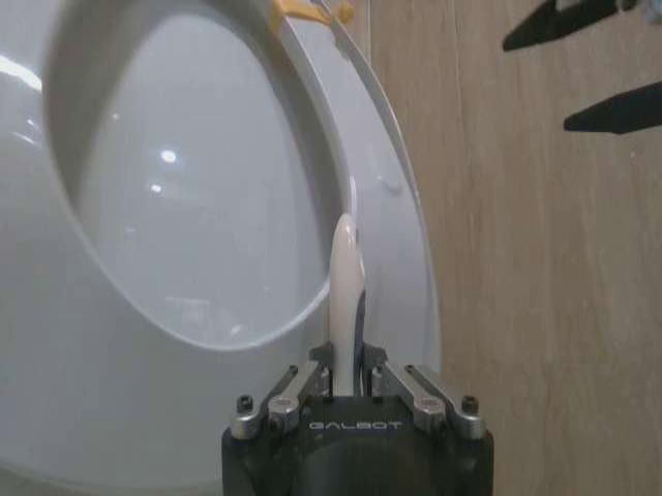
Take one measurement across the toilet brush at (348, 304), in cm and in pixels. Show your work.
Actual size ≈ 1.9 cm
Endpoints: (329, 304), (363, 305)
Size in pixels = √((363 - 329)² + (305 - 304)²) = 34 px
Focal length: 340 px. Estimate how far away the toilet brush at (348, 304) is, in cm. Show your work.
Distance from the camera = focal length × actual size / size in pixels = 340 × 1.9 / 34 = 19.0 cm
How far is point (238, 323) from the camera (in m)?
0.262
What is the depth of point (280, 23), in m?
0.356
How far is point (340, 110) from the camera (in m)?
0.336
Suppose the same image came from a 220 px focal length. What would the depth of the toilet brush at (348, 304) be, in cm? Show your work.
Distance from the camera = focal length × actual size / size in pixels = 220 × 1.9 / 34 = 12.3 cm
